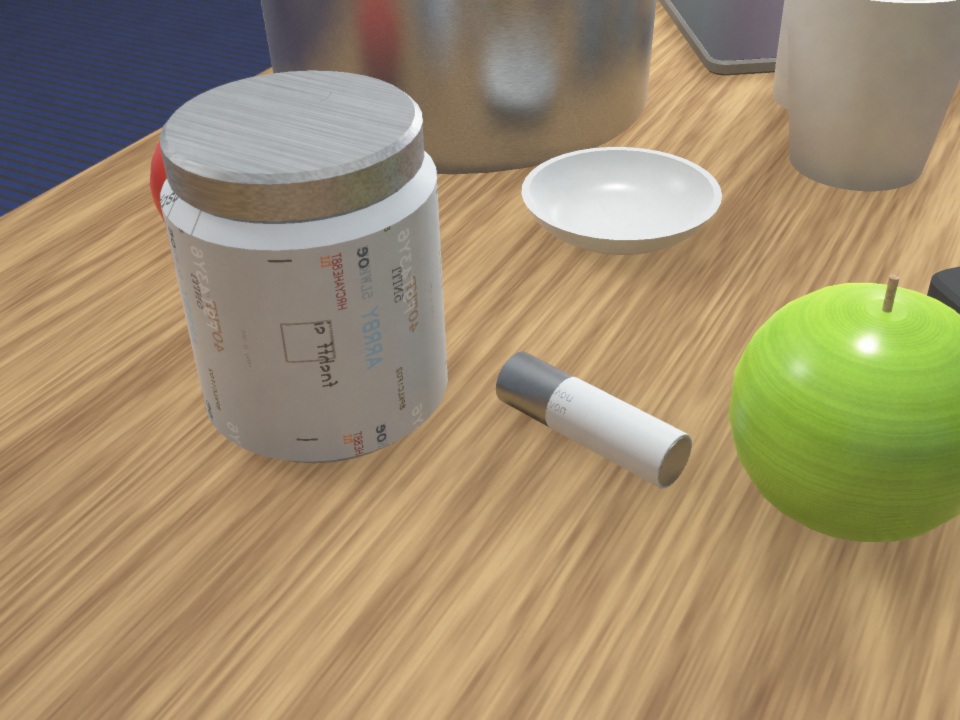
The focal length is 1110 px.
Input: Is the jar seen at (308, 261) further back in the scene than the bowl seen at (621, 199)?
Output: No
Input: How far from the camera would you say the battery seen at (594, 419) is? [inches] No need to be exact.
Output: Roughly 13in
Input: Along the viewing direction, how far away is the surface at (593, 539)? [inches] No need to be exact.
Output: Roughly 13in
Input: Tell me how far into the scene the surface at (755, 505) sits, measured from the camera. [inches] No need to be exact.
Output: Roughly 13in
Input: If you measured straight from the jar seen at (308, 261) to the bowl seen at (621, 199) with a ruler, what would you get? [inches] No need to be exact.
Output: Roughly 8in
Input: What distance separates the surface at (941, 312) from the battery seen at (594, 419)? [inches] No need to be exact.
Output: Roughly 4in
